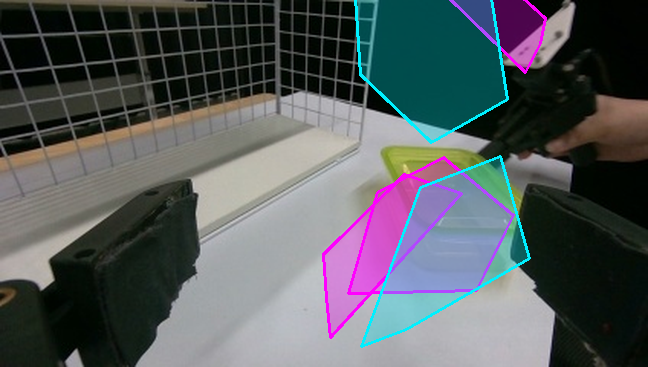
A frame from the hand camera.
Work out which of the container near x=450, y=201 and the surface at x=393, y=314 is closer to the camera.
the surface at x=393, y=314
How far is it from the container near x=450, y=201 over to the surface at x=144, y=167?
about 13.1 inches
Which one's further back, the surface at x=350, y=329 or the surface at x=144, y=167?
the surface at x=144, y=167
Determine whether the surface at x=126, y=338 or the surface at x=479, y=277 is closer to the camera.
the surface at x=126, y=338
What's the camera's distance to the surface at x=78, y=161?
about 14.4 inches
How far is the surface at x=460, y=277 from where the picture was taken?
about 10.5 inches
